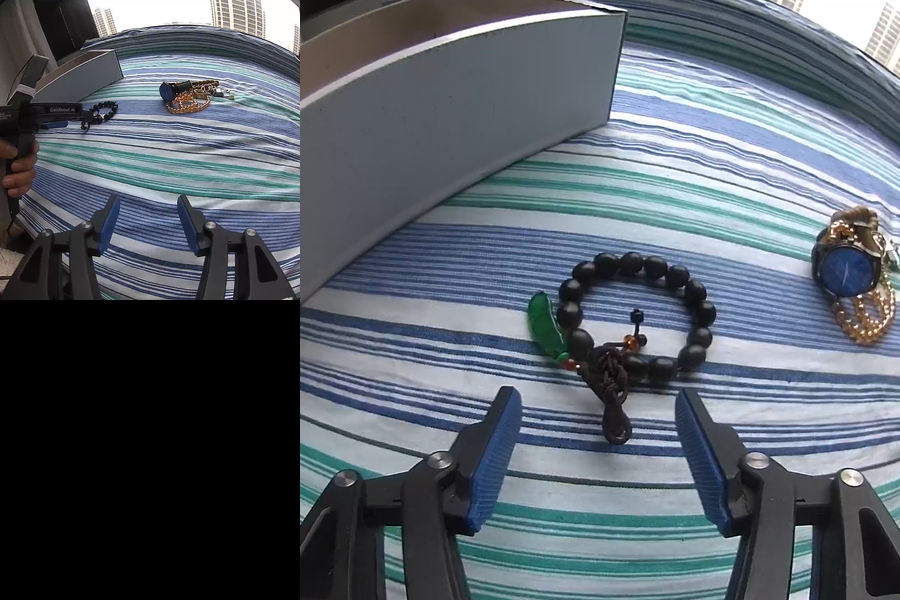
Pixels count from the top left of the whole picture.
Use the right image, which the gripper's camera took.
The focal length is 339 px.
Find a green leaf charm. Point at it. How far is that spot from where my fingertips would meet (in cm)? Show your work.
Where the fingertips would meet: pixel (595, 395), depth ~ 13.1 cm
Green leaf charm: pixel (546, 328), depth ~ 14.6 cm
Ahead = object depth - fingertip depth = 14.6 - 13.1 = 1.5 cm
Right of the fingertips ~ -2.1 cm
Down from the fingertips ~ -2.5 cm
Distance = sqrt(ahead**2 + right**2 + down**2) = sqrt(1.5**2 + (-2.1)**2 + (-2.5)**2) = 3.6 cm
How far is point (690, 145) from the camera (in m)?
0.243
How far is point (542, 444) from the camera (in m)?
0.128
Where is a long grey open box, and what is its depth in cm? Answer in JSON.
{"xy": [352, 163], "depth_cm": 11.9}
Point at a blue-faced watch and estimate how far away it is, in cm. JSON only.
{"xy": [845, 269], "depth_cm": 16.9}
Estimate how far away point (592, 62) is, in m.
0.182
